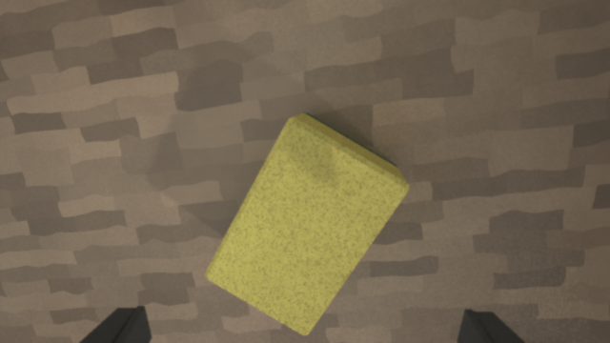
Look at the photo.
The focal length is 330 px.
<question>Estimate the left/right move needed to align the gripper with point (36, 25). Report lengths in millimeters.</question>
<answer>144 millimeters to the left.</answer>
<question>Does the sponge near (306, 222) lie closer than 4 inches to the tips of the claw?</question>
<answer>Yes.</answer>
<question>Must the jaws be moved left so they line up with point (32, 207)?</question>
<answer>Yes.</answer>
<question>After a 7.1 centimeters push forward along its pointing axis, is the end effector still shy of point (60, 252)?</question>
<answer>Yes.</answer>
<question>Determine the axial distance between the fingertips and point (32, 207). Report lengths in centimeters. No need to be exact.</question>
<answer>11 centimeters.</answer>
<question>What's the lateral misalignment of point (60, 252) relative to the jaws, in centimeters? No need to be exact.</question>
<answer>15 centimeters to the left.</answer>
